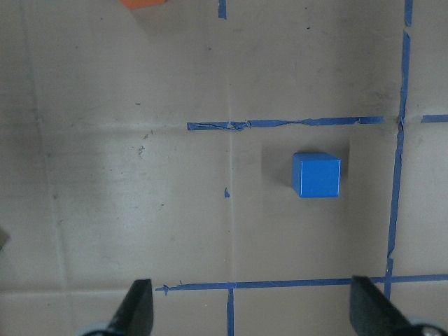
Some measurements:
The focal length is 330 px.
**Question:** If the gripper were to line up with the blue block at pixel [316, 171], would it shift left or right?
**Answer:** right

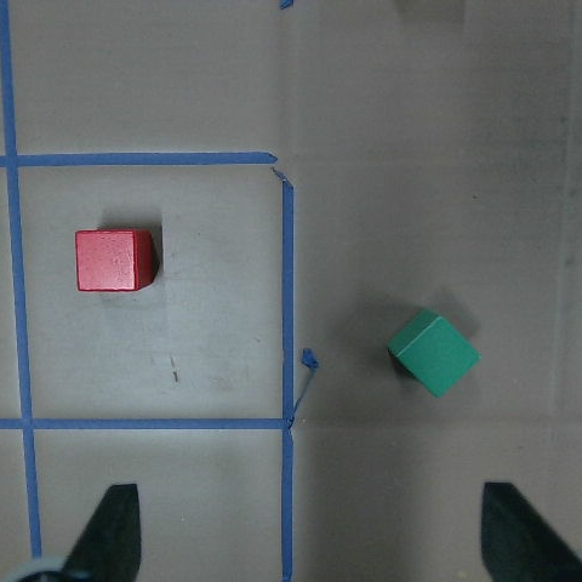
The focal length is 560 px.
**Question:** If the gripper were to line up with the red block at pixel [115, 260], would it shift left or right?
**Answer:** left

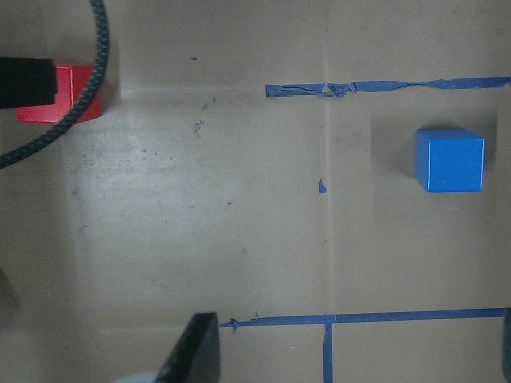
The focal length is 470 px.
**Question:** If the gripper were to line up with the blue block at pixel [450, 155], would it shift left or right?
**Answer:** right

